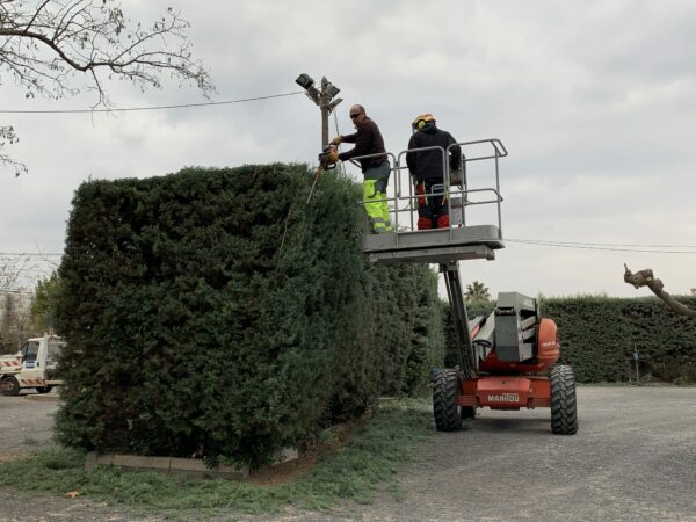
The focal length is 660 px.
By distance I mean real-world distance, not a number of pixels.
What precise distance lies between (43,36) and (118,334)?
15.6 ft

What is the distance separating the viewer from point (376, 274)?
11.0 meters

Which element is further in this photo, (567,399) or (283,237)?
(567,399)

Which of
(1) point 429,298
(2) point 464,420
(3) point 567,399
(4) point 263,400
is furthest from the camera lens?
(1) point 429,298

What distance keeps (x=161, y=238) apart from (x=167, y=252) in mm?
180

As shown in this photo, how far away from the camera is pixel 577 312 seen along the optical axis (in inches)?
907

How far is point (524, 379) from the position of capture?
10.6m

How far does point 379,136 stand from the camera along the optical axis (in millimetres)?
8516

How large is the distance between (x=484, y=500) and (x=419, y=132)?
14.8 ft

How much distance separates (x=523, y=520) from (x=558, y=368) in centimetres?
502

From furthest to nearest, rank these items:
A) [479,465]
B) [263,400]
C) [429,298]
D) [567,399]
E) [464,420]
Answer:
1. [429,298]
2. [464,420]
3. [567,399]
4. [479,465]
5. [263,400]

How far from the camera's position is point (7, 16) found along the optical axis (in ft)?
29.3

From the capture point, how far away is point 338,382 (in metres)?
8.79

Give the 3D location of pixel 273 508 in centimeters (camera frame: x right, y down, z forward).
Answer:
(-68, 226, 599)

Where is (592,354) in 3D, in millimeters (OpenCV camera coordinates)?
(8393, 3210, 22609)

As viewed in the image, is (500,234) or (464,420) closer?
(500,234)

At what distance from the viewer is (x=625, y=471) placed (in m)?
7.73

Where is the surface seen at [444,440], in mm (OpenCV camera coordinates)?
(1453, 2689, 9867)

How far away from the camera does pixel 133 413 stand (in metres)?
7.25

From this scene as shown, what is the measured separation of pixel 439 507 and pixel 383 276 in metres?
5.65

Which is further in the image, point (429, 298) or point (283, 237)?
point (429, 298)

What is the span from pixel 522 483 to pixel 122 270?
4983 mm

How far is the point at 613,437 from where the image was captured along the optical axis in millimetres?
9977
